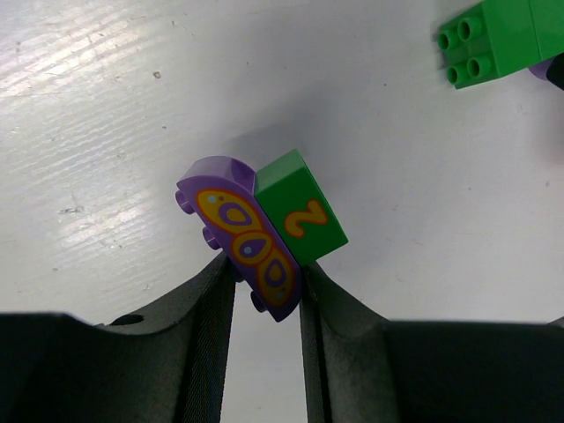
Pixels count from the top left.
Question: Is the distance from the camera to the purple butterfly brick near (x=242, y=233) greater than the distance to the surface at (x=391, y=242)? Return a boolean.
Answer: False

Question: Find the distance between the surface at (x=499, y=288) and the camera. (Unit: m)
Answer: 0.255

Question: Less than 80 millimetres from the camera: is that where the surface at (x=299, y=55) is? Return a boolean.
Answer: False

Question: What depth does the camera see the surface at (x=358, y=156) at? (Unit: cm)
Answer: 18.6

